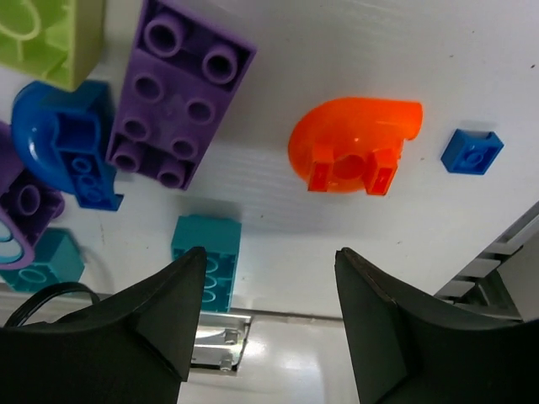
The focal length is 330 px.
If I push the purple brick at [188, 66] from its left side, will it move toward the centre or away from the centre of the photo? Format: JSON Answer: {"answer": "toward the centre"}
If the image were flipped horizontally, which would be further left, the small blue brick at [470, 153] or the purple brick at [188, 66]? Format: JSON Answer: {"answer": "the small blue brick"}
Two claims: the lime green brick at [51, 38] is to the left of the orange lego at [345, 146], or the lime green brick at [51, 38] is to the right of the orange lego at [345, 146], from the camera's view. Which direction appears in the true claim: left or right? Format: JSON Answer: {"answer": "left"}
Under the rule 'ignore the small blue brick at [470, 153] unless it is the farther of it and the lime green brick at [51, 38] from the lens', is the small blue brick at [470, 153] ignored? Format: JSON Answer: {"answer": "no"}
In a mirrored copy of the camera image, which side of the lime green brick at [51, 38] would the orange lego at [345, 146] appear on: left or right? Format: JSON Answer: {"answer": "left"}
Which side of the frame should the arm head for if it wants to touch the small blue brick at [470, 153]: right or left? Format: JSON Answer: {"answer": "right"}
